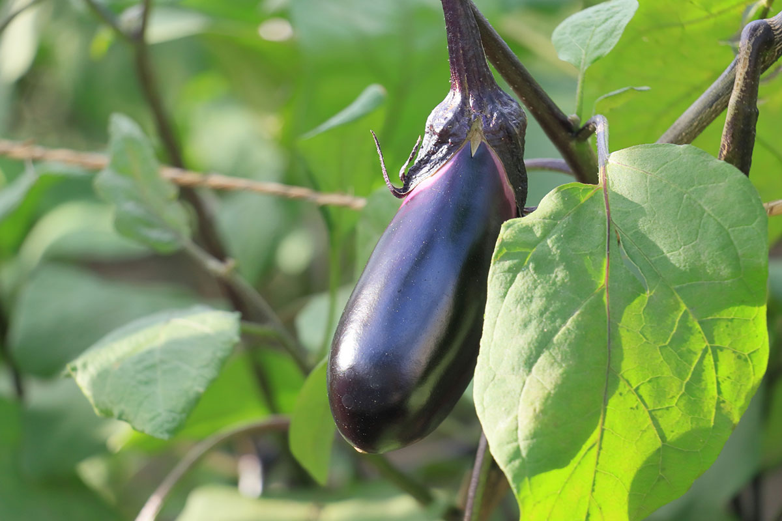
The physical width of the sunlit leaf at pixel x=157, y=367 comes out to 5 cm.
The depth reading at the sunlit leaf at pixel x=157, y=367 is 53 cm.
